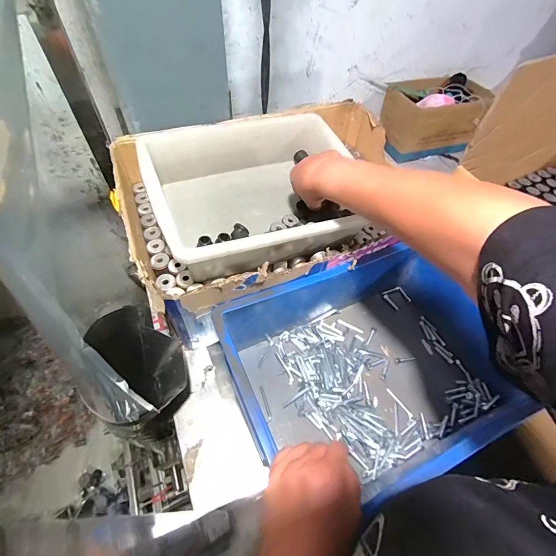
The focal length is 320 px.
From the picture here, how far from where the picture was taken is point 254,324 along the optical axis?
1.787 ft

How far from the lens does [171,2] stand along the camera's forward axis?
41.9 centimetres

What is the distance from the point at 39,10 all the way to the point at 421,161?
4.291 feet

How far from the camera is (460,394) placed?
527mm

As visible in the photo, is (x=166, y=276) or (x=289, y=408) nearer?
(x=166, y=276)

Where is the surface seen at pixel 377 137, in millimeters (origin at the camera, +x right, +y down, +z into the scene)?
(199, -280, 628)

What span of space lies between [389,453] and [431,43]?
142.4 cm

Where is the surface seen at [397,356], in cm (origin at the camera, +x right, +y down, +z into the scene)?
(21.2, 14.0, 56.8)

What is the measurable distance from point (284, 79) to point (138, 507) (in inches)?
52.78

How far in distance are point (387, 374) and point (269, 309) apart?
230 millimetres

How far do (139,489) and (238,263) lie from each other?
75.5 cm

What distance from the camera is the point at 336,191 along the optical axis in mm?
383

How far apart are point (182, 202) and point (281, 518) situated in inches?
18.01

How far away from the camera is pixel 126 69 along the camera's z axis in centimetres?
46.1

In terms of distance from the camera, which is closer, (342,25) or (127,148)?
(127,148)

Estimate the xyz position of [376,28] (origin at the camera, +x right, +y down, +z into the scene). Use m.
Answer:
(0.333, -0.845, 1.070)

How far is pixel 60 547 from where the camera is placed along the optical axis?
10.1 cm

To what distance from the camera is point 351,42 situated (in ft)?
3.53

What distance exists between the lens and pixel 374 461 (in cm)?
47.0

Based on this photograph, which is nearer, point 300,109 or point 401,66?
point 300,109

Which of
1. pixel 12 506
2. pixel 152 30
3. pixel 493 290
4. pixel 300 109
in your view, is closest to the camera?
pixel 493 290

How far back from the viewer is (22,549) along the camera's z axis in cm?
8.9

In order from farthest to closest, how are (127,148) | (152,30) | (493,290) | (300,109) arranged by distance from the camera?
(300,109)
(127,148)
(152,30)
(493,290)
